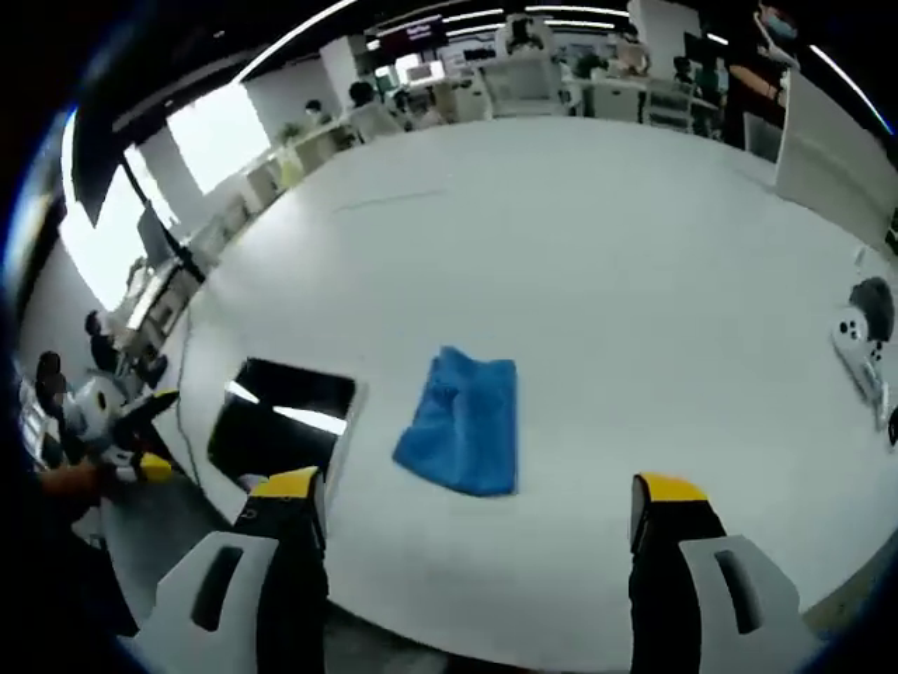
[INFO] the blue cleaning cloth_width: 8.1cm
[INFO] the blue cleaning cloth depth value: 21.1cm
